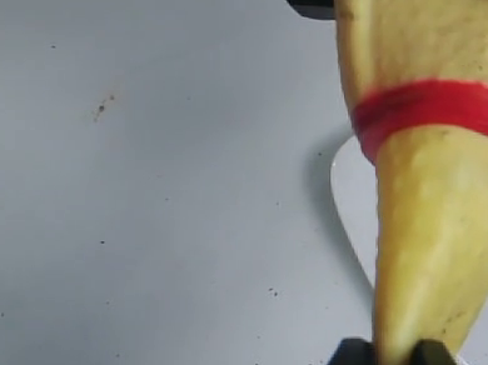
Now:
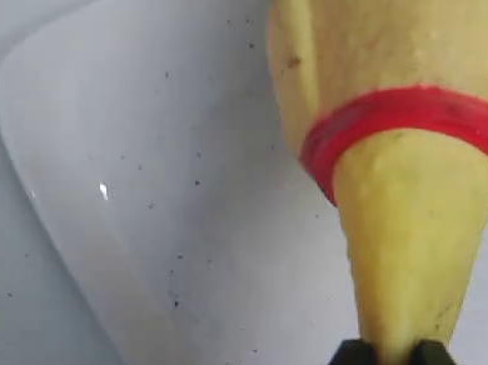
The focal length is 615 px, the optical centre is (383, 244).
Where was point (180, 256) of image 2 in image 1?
hidden
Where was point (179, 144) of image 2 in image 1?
hidden
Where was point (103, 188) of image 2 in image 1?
hidden
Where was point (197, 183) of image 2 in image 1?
hidden
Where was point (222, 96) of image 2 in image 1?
hidden
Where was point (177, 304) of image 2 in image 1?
hidden
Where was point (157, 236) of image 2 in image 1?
hidden
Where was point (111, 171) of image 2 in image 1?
hidden
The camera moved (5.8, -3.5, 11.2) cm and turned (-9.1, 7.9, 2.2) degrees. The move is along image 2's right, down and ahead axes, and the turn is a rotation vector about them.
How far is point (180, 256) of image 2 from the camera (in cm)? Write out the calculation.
In image 1: hidden, so can't triangulate
Depth by eye ≈ 23.9 cm
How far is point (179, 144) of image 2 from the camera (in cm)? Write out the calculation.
In image 1: hidden, so can't triangulate
Depth by eye ≈ 24.9 cm
